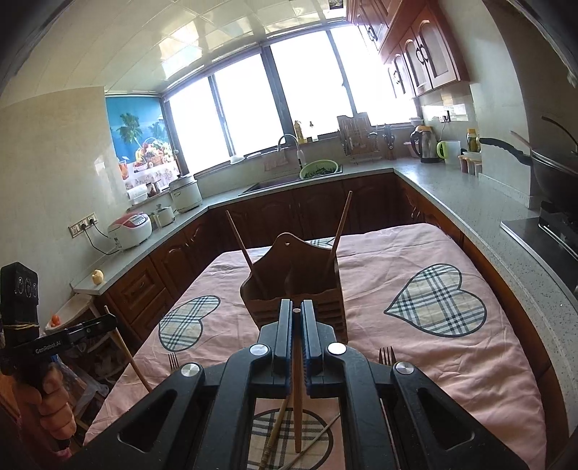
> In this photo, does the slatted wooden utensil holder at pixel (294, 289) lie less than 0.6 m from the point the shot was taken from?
yep
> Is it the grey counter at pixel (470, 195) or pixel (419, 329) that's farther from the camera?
grey counter at pixel (470, 195)
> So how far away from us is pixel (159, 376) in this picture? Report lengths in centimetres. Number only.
32.2
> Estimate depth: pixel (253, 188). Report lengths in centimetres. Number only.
173.0
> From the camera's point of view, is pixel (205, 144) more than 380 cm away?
nope
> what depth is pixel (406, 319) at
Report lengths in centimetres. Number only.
32.3
